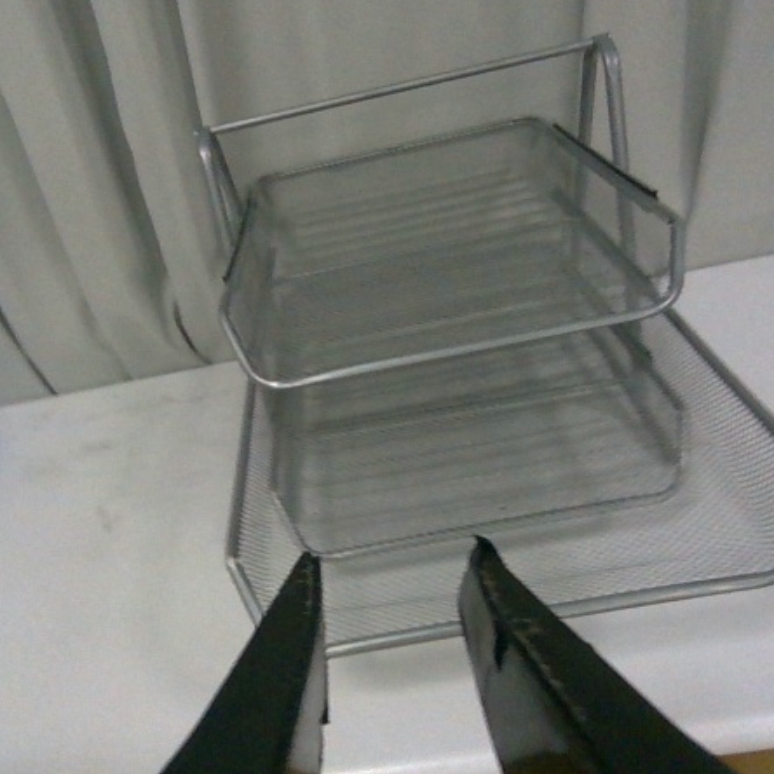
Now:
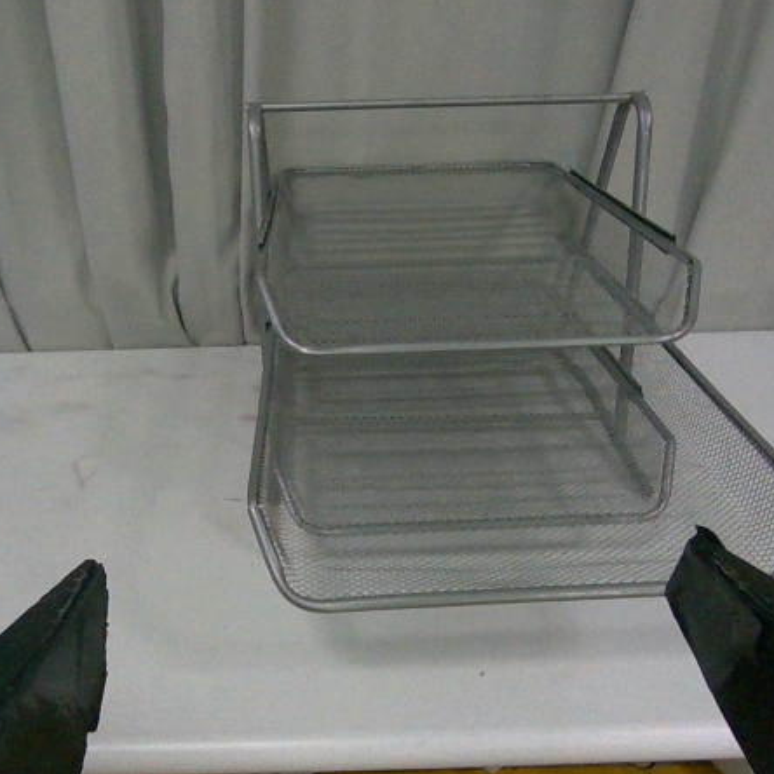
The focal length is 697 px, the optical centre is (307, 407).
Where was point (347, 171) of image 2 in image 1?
[323, 168]
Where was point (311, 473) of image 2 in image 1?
[326, 486]
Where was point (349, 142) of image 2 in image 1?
[319, 138]
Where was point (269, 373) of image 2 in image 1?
[249, 408]
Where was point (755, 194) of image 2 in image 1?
[768, 108]
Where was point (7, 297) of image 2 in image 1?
[21, 349]
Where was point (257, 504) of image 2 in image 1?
[235, 559]
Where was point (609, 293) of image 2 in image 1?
[605, 255]
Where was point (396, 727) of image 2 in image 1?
[419, 752]
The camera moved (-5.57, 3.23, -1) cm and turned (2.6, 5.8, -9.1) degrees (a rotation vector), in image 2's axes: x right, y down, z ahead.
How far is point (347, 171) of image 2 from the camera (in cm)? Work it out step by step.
In image 1: (323, 168)
Lens distortion: small
Without the rotation = (323, 168) rotated by (-2.6, -5.8, 9.1) degrees = (288, 203)
Disparity in x = 288 - 347 = -59 px
Pixels from centre = 288 - 307 = -19 px
Depth = (focal length * move right - pixels from centre * move ahead) / disparity = (697 * (-5.57) - (-19) * (-1)) / (-59) = (-3882.29 - 19) / (-59) = -3901.29 / (-59) = 66.1 cm
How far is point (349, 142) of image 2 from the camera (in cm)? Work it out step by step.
In image 1: (319, 138)
Lens distortion: small
Without the rotation = (319, 138) rotated by (-2.6, -5.8, 9.1) degrees = (288, 173)
Disparity in x = 288 - 349 = -61 px
Pixels from centre = 288 - 307 = -19 px
Depth = (focal length * move right - pixels from centre * move ahead) / disparity = (697 * (-5.57) - (-19) * (-1)) / (-61) = (-3882.29 - 19) / (-61) = -3901.29 / (-61) = 64.0 cm
